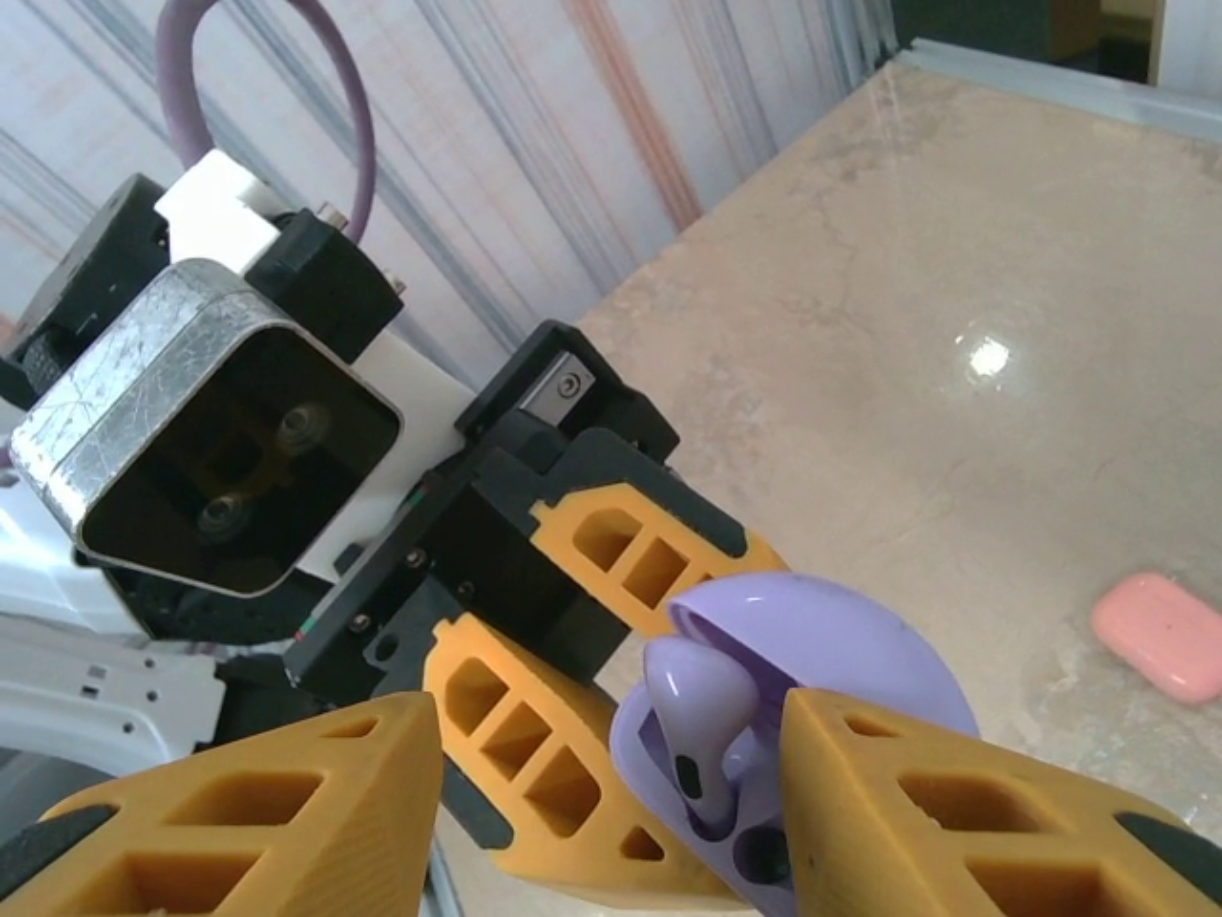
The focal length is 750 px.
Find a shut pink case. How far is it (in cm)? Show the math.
Location: (1159, 635)
Opposite edges: (1139, 672), (1199, 597)
Apparent size = √((1199 − 1139)² + (672 − 597)²) = 96 px
Physical size ≈ 4.6 cm
Depth = focal length × physical size / apparent size = 750 × 4.6 / 96 = 35.9 cm
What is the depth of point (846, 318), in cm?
57.5
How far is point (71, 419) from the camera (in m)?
0.103
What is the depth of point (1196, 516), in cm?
39.3
